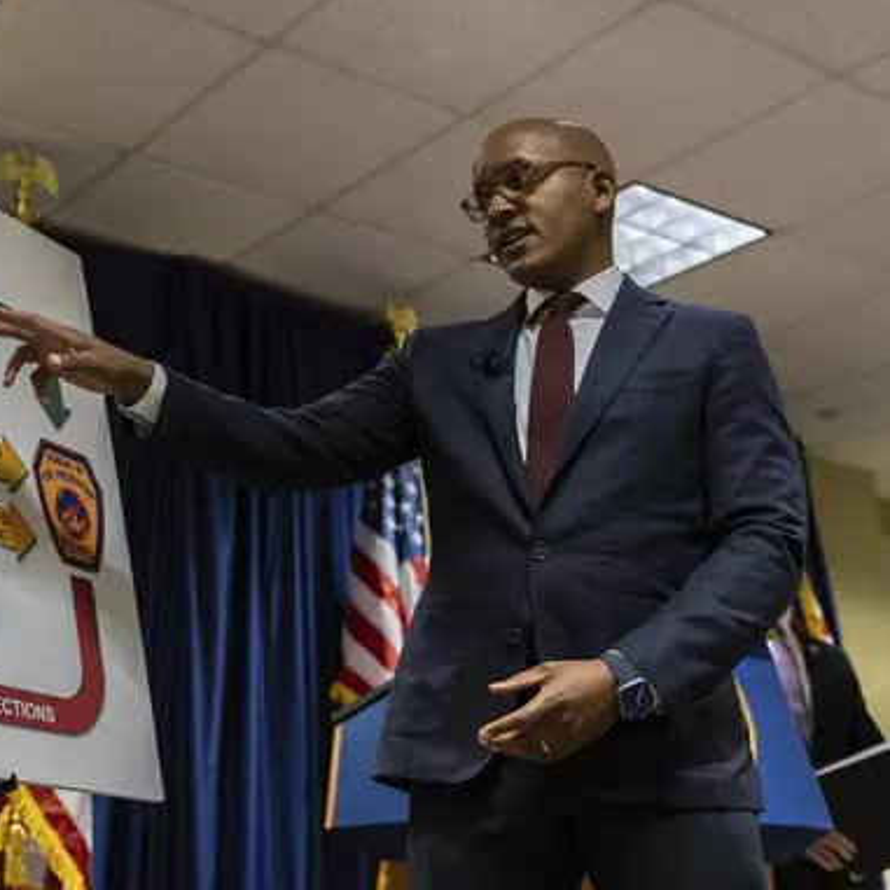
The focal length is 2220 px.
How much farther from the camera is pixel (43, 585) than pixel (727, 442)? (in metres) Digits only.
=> 0.79
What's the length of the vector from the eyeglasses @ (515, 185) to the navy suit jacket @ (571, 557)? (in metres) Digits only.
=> 0.55
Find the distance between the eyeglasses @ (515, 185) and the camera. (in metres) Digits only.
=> 3.01
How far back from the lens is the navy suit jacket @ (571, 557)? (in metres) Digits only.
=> 2.74
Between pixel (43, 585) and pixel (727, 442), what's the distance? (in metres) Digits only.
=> 1.21
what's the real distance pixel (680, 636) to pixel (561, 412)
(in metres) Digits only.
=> 0.38
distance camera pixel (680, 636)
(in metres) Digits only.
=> 2.60
